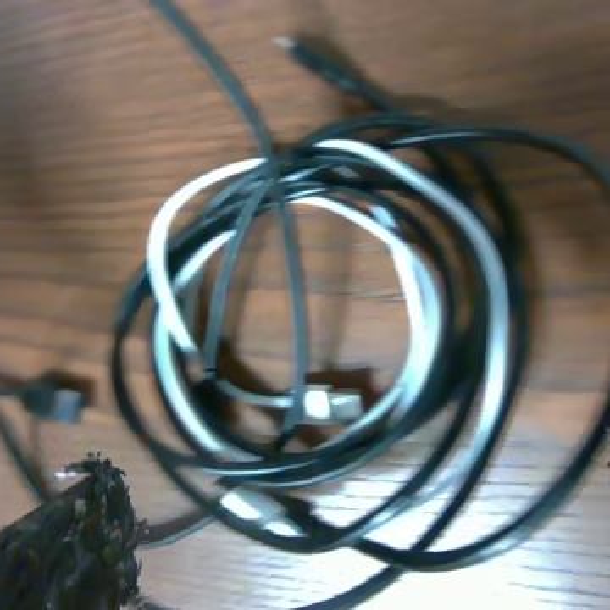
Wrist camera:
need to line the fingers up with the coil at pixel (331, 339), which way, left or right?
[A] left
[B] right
[A]
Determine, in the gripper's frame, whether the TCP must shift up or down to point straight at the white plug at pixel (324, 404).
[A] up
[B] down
[B]
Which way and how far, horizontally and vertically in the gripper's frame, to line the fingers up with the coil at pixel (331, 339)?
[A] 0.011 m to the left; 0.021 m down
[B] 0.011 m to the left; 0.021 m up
[A]
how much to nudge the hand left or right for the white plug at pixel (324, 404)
0.013 m to the left
